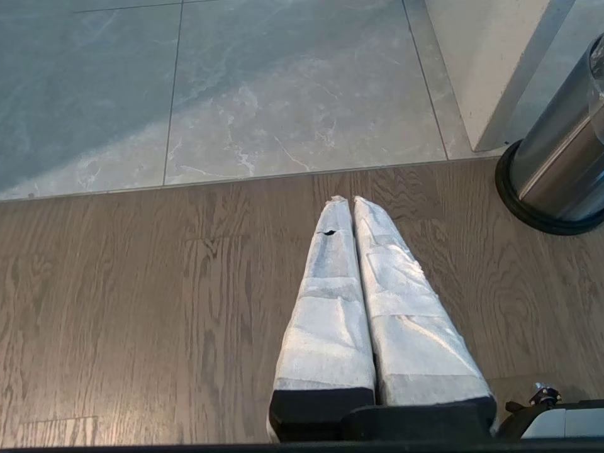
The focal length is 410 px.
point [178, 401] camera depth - 67.9 centimetres
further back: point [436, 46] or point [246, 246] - point [436, 46]
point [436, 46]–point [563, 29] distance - 32.5 centimetres
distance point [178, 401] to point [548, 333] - 64.6 centimetres
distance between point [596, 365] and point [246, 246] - 65.0 centimetres
